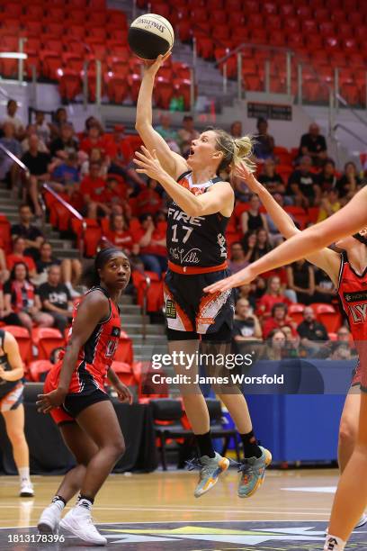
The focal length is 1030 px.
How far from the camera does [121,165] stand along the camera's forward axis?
1934cm

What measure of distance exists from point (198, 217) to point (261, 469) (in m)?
1.86

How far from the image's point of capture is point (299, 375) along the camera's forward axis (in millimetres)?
12539

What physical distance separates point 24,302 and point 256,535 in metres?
8.66

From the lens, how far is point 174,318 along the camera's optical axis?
700 cm

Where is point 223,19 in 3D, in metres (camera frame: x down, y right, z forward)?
(-6.22, 0.97, 25.02)

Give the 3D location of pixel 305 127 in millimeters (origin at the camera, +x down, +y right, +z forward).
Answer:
(-3187, 2625, 22172)

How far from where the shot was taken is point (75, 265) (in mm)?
16406

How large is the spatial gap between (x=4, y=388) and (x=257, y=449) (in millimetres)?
4549

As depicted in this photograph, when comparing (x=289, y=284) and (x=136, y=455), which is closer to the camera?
(x=136, y=455)

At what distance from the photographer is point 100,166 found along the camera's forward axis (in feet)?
61.3

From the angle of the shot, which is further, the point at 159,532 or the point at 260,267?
the point at 159,532

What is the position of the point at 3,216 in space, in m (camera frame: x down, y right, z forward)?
(-0.97, -2.97, 16.97)

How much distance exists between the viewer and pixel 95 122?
19.9 metres

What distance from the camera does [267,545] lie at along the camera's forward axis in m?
6.51

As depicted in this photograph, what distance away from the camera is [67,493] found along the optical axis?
279 inches

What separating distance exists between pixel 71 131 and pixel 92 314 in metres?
12.5

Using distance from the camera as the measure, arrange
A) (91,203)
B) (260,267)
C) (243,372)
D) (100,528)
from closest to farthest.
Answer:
(260,267)
(100,528)
(243,372)
(91,203)

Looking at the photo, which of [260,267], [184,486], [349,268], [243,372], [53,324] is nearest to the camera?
[260,267]

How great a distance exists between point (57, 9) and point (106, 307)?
55.9 feet

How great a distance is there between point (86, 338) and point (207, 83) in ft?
48.9

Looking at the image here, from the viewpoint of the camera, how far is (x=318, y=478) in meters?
13.1

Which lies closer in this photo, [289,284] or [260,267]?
[260,267]
